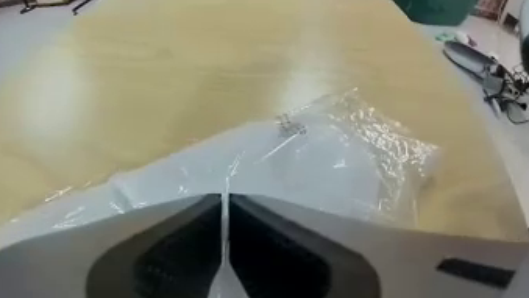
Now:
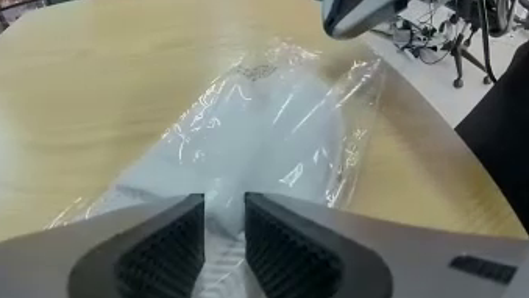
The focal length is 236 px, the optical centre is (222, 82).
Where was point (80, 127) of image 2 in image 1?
[143, 144]
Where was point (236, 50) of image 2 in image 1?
[328, 91]
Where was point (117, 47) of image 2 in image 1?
[198, 54]
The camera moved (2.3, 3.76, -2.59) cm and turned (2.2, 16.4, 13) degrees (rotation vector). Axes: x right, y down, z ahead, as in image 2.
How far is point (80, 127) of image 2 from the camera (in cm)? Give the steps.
In image 1: (143, 144)
Lens distortion: too large to triangulate
Estimated depth ≈ 18.5 cm
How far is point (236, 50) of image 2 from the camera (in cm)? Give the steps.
In image 1: (328, 91)
Lens distortion: small
With the camera's turn undone = (328, 91) rotated by (-2.2, -16.4, -13) degrees = (255, 84)
Disparity in y = 84 - 50 = 34 px
Pixels from centre = 84 - 82 = 2 px
Depth = (focal length × move down - pixels from centre × move ahead) / disparity = (236 × 3.76 - 2 × (-2.59)) / 34 = (887.36 - (-5.18)) / 34 = 892.54 / 34 = 26.3 cm
